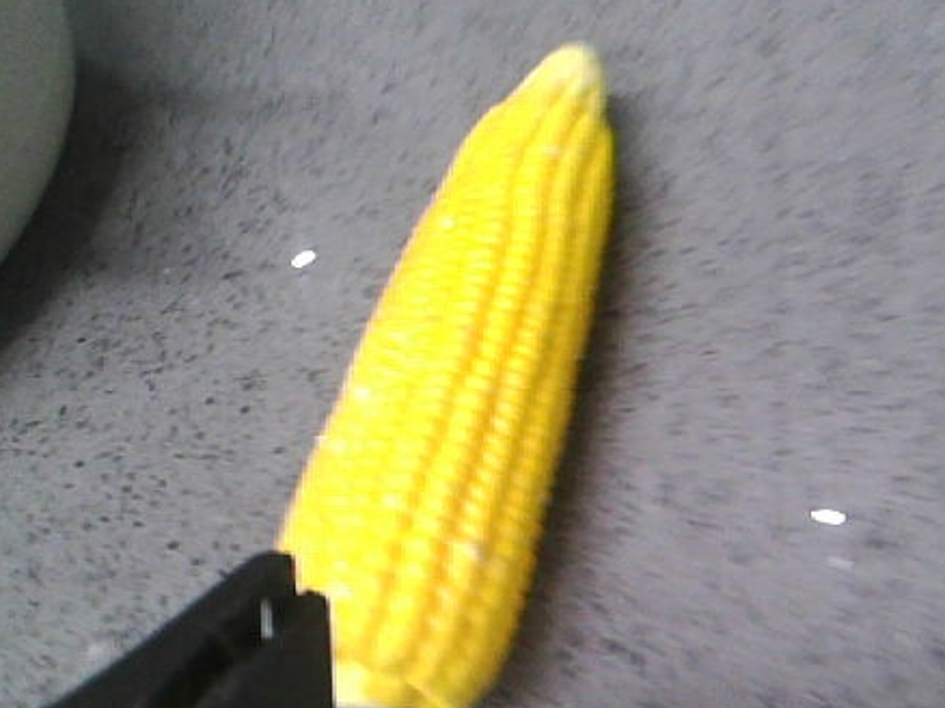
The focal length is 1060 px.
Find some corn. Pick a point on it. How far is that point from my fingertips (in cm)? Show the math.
Where the fingertips would meet: at (650, 621), depth ≈ 11.7 cm
Corn: at (411, 525), depth ≈ 20.8 cm
Forward = object depth - fingertip depth = 20.8 - 11.7 = 9.1 cm
Right of the fingertips ≈ -4.5 cm
Down from the fingertips ≈ 0.7 cm
Straight-line distance = sqrt(forward^2 + right^2 + down^2) = sqrt(9.1^2 + (-4.5)^2 + 0.7^2) = 10.2 cm
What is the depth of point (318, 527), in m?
0.210
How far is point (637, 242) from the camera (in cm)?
29.6
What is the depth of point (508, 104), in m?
0.282
